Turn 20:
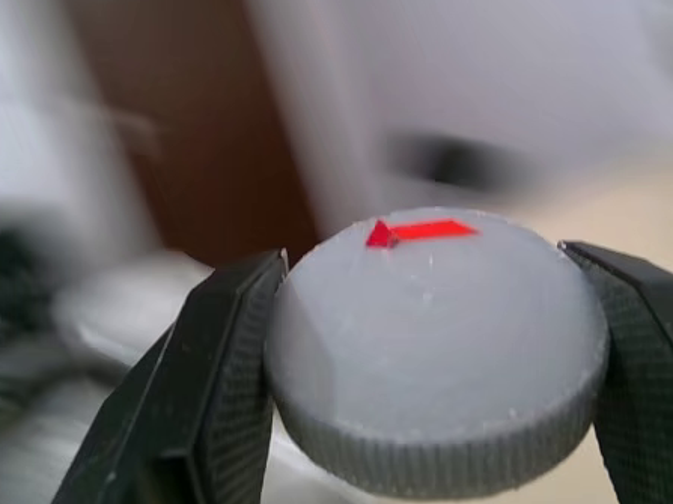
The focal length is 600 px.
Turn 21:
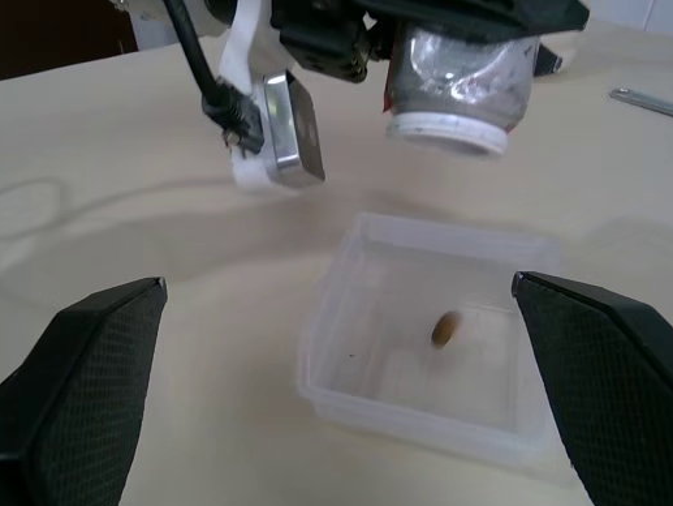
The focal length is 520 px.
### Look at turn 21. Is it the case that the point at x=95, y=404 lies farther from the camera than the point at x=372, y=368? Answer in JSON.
{"answer": false}

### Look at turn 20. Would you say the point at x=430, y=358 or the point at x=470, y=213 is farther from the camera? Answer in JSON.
{"answer": "point at x=470, y=213"}

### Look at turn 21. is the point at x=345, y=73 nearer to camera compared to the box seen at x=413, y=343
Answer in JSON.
{"answer": true}

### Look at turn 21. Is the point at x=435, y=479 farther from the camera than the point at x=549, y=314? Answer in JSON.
{"answer": true}

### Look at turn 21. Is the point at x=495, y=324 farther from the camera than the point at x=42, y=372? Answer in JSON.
{"answer": true}

